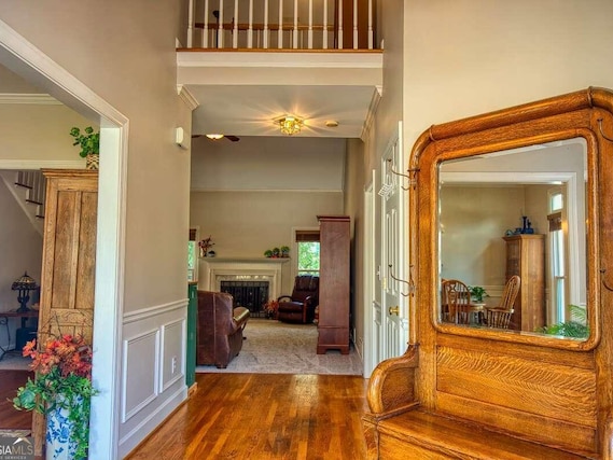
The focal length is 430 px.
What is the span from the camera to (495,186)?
5.88 ft

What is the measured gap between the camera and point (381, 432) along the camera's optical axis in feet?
5.40

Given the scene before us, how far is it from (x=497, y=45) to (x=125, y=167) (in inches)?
86.5

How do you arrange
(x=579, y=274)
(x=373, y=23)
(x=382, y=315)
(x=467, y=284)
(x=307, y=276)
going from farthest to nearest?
1. (x=307, y=276)
2. (x=373, y=23)
3. (x=382, y=315)
4. (x=467, y=284)
5. (x=579, y=274)

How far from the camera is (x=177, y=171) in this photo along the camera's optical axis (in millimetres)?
3750

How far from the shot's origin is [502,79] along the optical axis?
2.07 meters

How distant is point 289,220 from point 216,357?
5.19m

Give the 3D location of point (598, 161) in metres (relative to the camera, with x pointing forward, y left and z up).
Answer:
(1.41, -0.95, 0.22)

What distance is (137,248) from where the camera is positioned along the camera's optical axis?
9.59 feet

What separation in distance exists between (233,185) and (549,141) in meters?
8.78

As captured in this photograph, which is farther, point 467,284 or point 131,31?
point 131,31

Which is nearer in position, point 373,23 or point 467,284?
point 467,284

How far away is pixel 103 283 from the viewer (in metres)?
2.59

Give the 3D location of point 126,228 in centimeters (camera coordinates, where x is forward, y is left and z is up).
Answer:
(275, 113, 1)

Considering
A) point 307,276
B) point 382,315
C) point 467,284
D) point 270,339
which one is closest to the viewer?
point 467,284

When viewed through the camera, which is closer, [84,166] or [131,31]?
[131,31]

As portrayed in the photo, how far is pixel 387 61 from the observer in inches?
129

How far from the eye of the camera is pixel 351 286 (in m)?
7.29

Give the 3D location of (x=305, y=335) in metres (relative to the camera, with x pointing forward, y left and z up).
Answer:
(7.46, 0.02, -1.81)

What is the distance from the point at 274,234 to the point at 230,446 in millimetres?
7164

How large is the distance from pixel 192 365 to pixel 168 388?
2.32ft

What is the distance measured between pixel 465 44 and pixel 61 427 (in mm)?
3041

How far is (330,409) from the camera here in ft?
12.1
